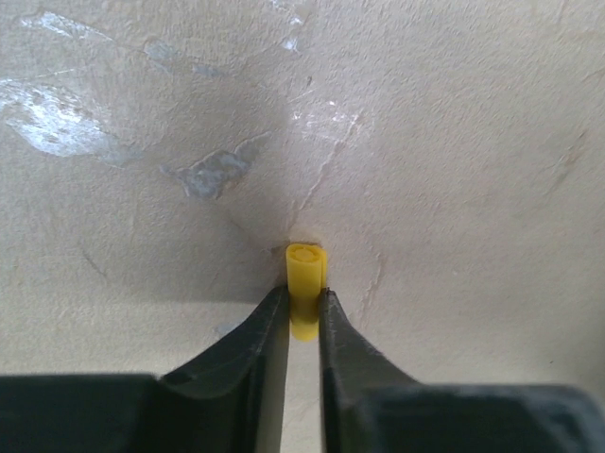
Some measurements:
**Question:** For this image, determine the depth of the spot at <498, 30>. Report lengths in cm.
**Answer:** 10.6

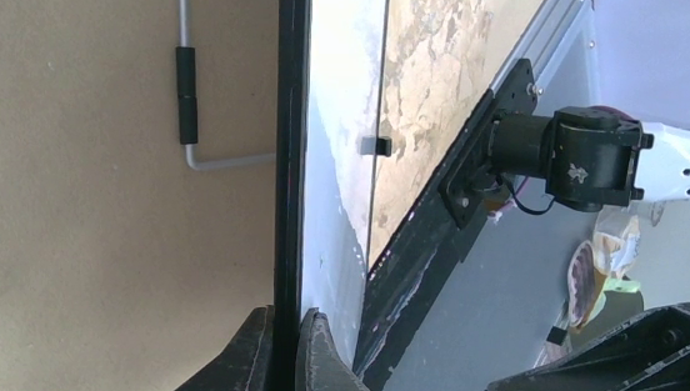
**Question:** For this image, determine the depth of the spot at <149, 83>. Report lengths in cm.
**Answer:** 28.4

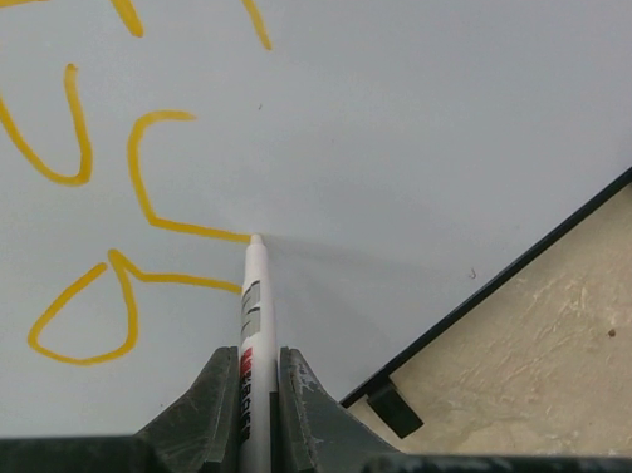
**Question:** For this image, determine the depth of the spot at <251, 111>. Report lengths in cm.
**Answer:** 17.5

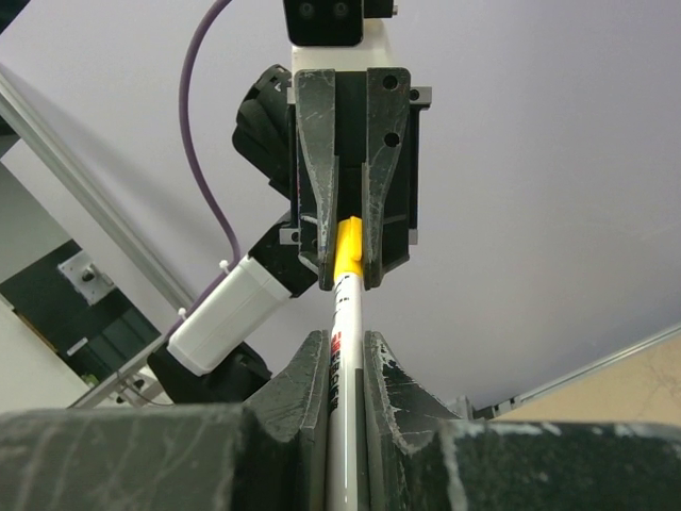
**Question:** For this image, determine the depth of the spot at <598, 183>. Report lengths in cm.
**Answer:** 64.3

